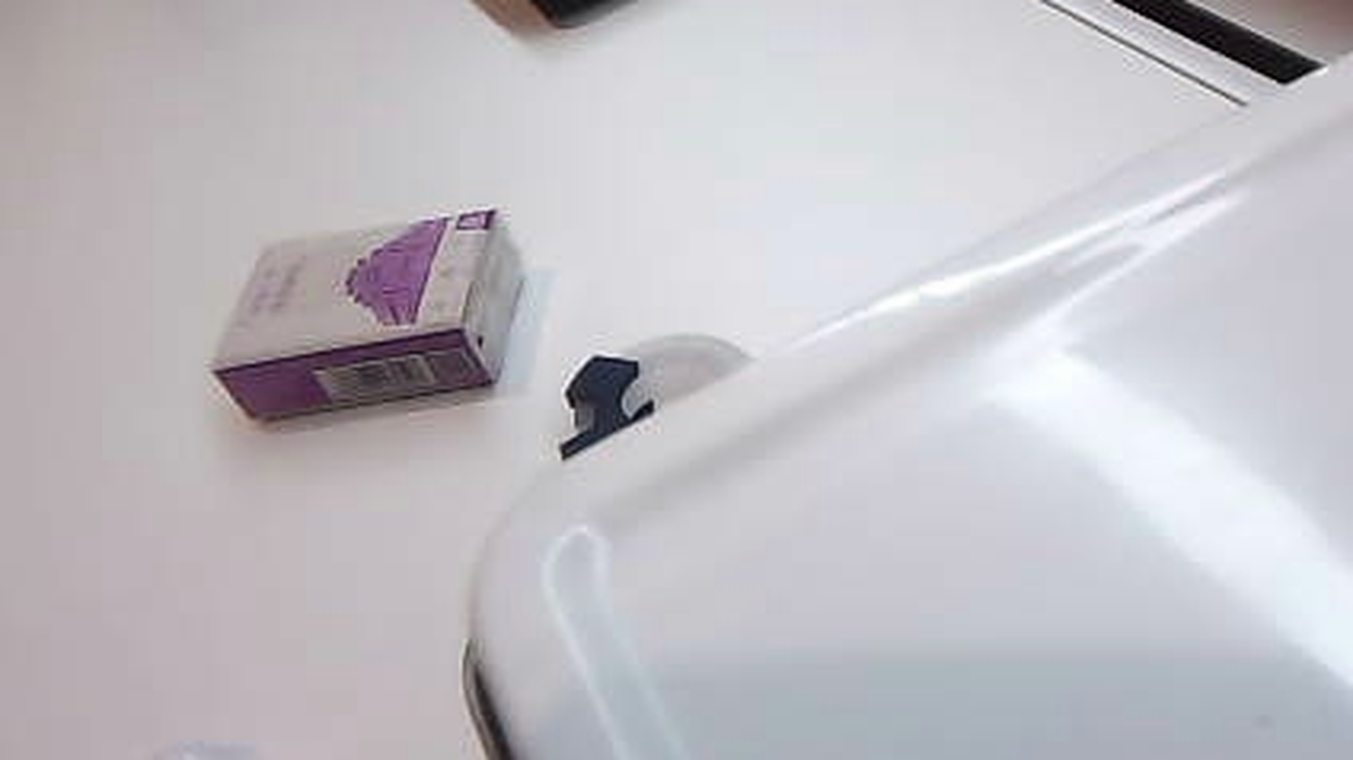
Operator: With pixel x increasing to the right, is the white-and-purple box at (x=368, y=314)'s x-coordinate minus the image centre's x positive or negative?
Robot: negative
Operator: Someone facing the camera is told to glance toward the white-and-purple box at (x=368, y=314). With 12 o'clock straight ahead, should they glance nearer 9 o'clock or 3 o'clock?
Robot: 3 o'clock
